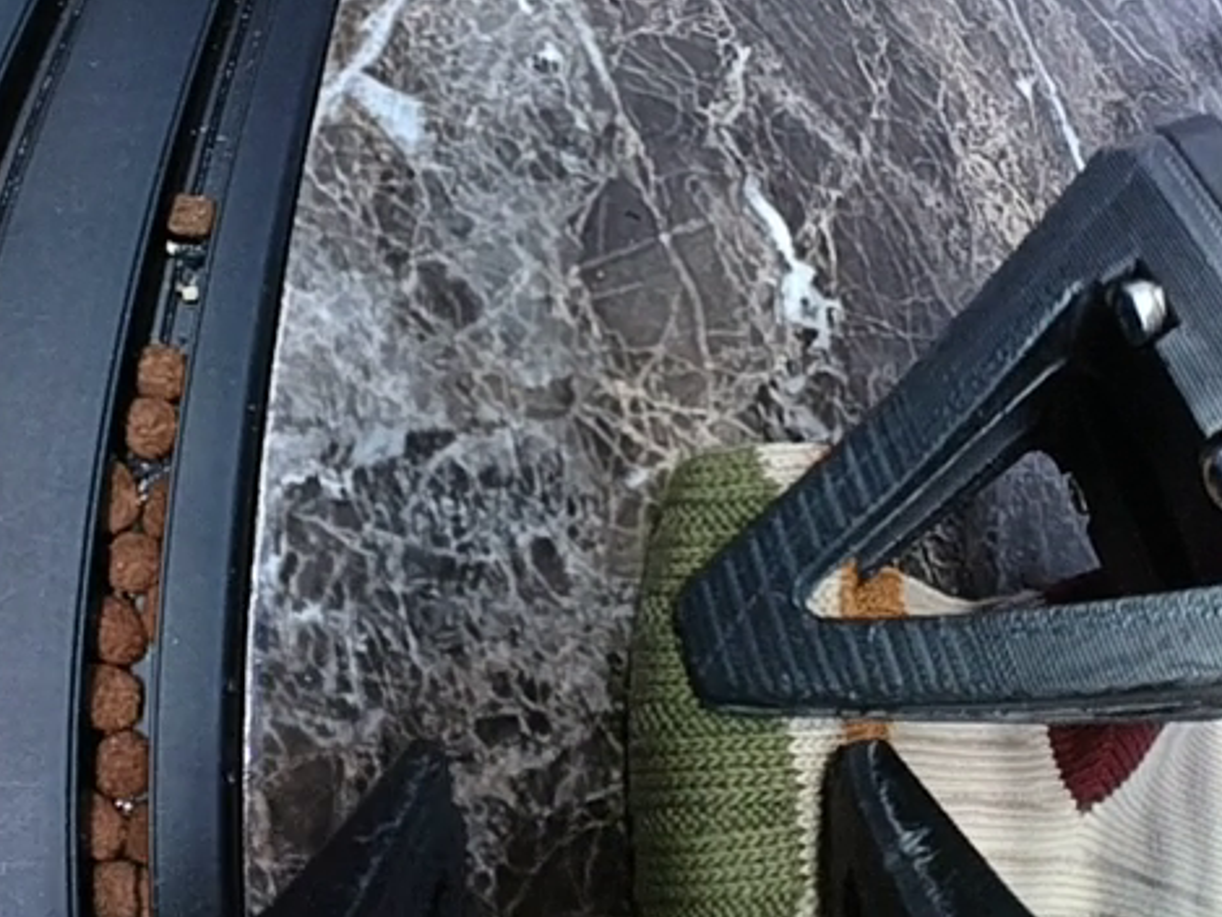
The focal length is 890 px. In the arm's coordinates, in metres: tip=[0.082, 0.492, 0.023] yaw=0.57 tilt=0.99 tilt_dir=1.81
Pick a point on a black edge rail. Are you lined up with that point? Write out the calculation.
Black edge rail: at (6, 618)
Spot straight below the gripper: (624, 786)
Offset right in the image ≈ -0.075 m
Offset up in the image ≈ 0.013 m
Image right, in the arm's axes = (cos(yaw), sin(yaw)) = (cos(0.57), sin(0.57)) = (0.842, 0.540)
Image up, in the arm's axes = (-sin(yaw), cos(yaw)) = (-0.540, 0.842)
Move = offset right × image right + offset up × image up = -0.075 × (0.842, 0.540) + 0.013 × (-0.540, 0.842) = (-0.070, -0.030) m
Target = tip + move = (0.082, 0.492) + (-0.070, -0.030) = (0.012, 0.462) m
Distance to move = √((-0.070)² + (-0.030)²) = 0.076 m
Lined up (within 0.02 m)? 0.076 ≥ 0.02, so no
